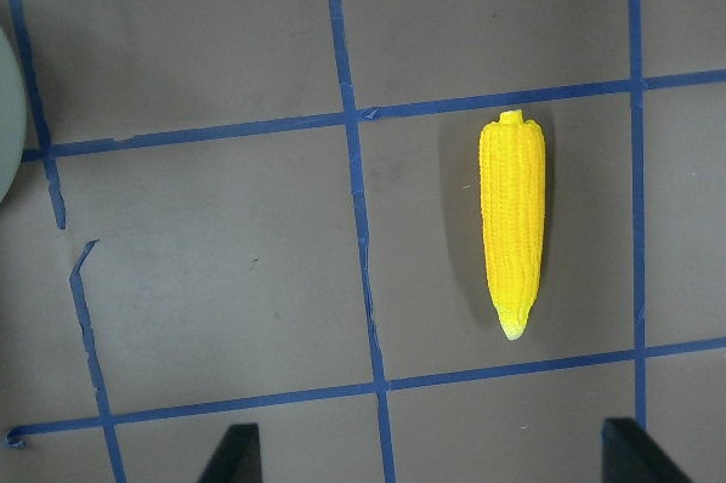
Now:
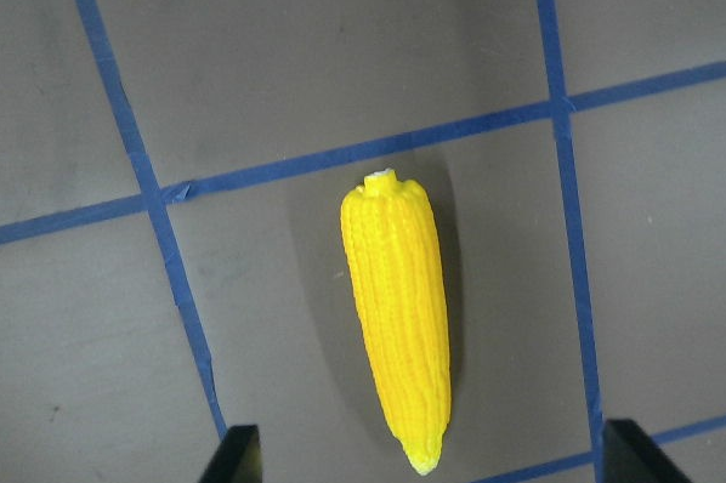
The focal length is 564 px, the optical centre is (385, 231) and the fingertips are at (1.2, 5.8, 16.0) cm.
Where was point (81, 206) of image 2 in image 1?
[302, 116]
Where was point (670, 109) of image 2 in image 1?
[716, 96]
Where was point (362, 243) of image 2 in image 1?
[497, 154]
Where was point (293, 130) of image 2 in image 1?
[451, 80]
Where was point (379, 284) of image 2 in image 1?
[504, 184]
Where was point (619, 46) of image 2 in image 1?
[683, 47]
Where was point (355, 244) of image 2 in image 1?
[491, 155]
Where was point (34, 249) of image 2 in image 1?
[266, 142]
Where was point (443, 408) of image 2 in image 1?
[534, 285]
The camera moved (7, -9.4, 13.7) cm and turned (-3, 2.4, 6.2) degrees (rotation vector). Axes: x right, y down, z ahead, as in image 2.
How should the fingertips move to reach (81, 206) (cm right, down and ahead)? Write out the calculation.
In image 1: (302, 116)
Lens distortion: small
Corrected for the turn = (302, 116) rotated by (3, -2.4, -6.2) degrees = (263, 95)
Parallax in x = 263 − 81 = 182 px
Pixels from centre = 263 − 385 = -122 px
Depth = (focal length × move right − pixels from centre × move ahead) ÷ parallax = (564 × 7 − (-122) × 13.7) ÷ 182 = (3948 − (-1671.4)) ÷ 182 = 5619.4 ÷ 182 = 30.9 cm
Right of the camera = (x − centre x) × depth ÷ focal length = (81 − 385) × 30.9 ÷ 564 = -16.7 cm
Down from the camera = (y − centre y) × depth ÷ focal length = (206 − 231) × 30.9 ÷ 564 = -1.4 cm
From the fingertips = (right, down, depth) − fingertips = (-16.7, -1.4, 30.9) − (1.2, 5.8, 16.0) = (-17.9, -7.2, 14.9) cm
Between the fingers? no
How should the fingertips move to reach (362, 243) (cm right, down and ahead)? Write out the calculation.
In image 1: (497, 154)
Lens distortion: small
Corrected for the turn = (497, 154) rotated by (3, -2.4, -6.2) degrees = (463, 114)
Parallax in y = 114 − 243 = -129 px
Pixels from centre = 114 − 231 = -117 px
Depth = (focal length × move down − pixels from centre × move ahead) ÷ parallax = (564 × (-9.4) − (-117) × 13.7) ÷ (-129) = (-5301.6 − (-1602.9)) ÷ (-129) = -3698.7 ÷ (-129) = 28.7 cm
Right of the camera = (x − centre x) × depth ÷ focal length = (362 − 385) × 28.7 ÷ 564 = -1.2 cm
Down from the camera = (y − centre y) × depth ÷ focal length = (243 − 231) × 28.7 ÷ 564 = 0.6 cm
From the fingertips = (right, down, depth) − fingertips = (-1.2, 0.6, 28.7) − (1.2, 5.8, 16.0) = (-2.4, -5.2, 12.7) cm
Between the fingers? no
